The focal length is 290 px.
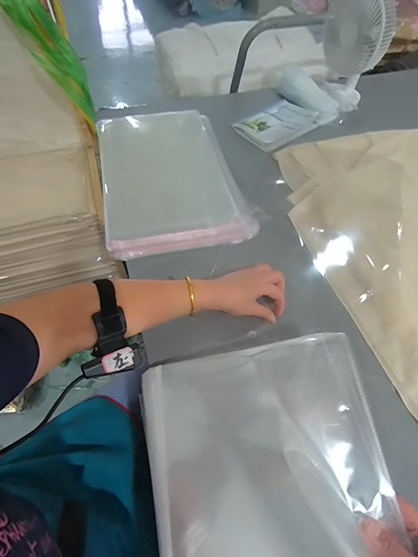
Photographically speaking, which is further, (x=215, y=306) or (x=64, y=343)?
(x=215, y=306)

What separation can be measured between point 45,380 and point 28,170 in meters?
0.744

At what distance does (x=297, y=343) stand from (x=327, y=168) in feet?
1.621

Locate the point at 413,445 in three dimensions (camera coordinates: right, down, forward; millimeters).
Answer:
(285, 233, 407)

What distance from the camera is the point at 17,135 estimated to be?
2.238 ft

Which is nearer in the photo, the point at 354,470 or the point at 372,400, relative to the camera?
the point at 354,470

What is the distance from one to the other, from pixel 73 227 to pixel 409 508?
715 millimetres

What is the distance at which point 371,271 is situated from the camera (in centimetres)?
54.0

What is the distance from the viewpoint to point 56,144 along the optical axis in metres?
0.746

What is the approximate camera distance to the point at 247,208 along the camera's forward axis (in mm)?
619

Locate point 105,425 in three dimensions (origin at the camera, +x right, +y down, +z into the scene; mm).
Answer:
(-184, 263, 521)

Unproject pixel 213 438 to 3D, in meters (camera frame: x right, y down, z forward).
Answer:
(0.006, 0.213, 0.388)

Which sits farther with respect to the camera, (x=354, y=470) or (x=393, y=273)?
(x=393, y=273)

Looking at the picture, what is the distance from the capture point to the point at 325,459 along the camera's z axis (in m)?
0.361

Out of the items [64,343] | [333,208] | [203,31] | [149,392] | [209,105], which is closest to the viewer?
[64,343]

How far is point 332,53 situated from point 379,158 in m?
0.345

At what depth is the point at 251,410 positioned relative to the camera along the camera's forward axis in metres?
0.395

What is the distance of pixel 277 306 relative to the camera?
1.595 feet

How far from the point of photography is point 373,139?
750 millimetres

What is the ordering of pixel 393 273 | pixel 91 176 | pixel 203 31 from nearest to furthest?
1. pixel 393 273
2. pixel 91 176
3. pixel 203 31

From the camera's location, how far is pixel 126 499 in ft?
1.565

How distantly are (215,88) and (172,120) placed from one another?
1.505 feet

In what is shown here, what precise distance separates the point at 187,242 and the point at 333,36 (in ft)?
2.257
